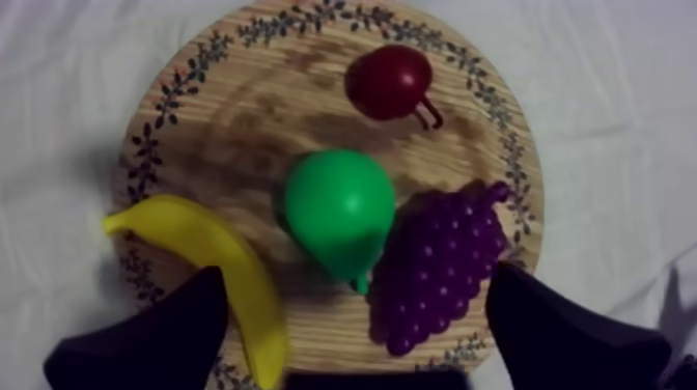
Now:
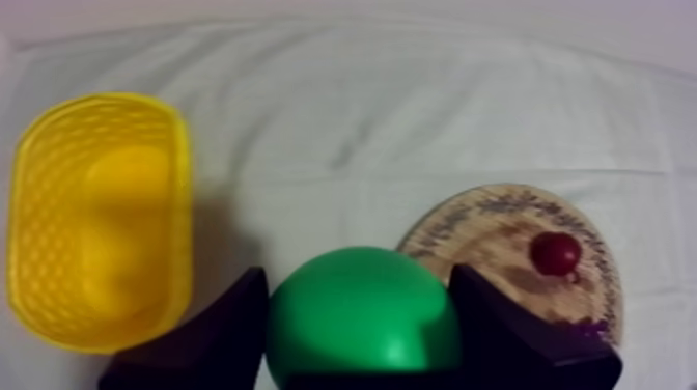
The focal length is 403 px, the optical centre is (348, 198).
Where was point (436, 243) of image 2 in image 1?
[179, 102]
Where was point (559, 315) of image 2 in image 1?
[421, 183]
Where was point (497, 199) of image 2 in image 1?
[274, 18]
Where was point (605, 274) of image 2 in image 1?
[495, 108]
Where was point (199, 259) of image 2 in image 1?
out of view
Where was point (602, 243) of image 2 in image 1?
[480, 60]
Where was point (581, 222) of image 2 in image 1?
[434, 31]
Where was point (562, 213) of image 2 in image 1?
[396, 20]
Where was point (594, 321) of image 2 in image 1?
[488, 185]
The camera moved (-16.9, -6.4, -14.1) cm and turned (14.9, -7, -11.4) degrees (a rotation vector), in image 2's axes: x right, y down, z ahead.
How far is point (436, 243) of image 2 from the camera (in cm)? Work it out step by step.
Match in image 1: (179, 102)
Lens distortion: too large to triangulate
Depth by eye ≈ 42.0 cm
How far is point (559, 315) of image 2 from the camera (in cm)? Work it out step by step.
Match in image 1: (421, 183)
Lens distortion: too large to triangulate
Depth by eye ≈ 41.9 cm
